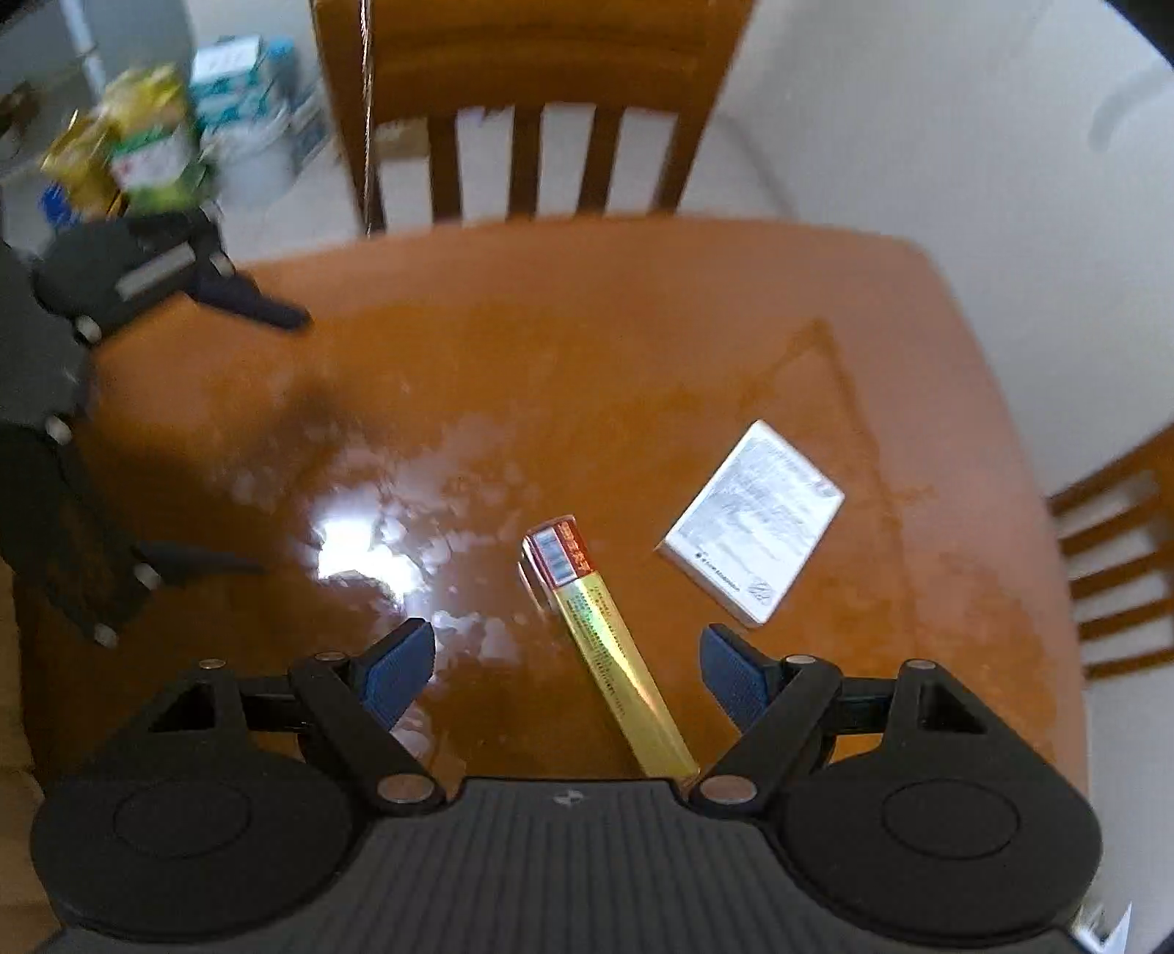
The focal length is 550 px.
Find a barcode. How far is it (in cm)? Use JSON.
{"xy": [552, 551], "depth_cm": 24.3}
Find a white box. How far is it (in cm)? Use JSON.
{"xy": [752, 528], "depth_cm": 27.4}
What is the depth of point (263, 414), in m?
0.278
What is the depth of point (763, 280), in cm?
35.7
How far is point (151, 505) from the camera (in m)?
0.251
